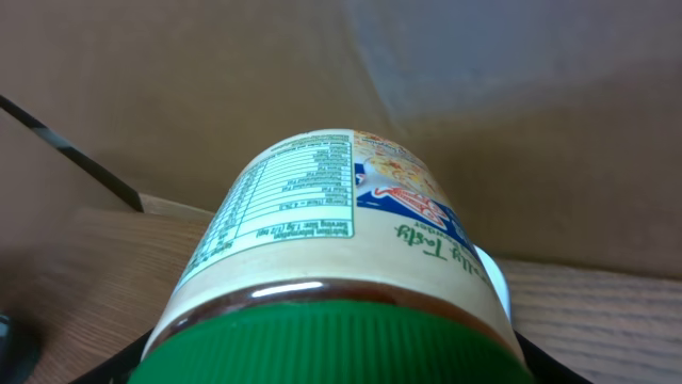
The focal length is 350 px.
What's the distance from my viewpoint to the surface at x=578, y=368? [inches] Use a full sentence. The distance from the camera to the surface at x=578, y=368 is 6.8 inches.
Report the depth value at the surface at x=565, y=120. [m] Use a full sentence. The estimated depth of the surface at x=565, y=120 from the camera is 0.141 meters.
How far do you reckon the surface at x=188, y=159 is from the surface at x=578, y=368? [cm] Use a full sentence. The surface at x=578, y=368 lies at a distance from the surface at x=188, y=159 of about 33.6 centimeters.
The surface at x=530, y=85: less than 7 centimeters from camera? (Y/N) N.
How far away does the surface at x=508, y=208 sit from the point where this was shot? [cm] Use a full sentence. Along the camera's viewing axis, the surface at x=508, y=208 is 19.7 centimeters out.
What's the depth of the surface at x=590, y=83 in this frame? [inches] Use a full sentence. The z-distance from the camera to the surface at x=590, y=83 is 4.9 inches.
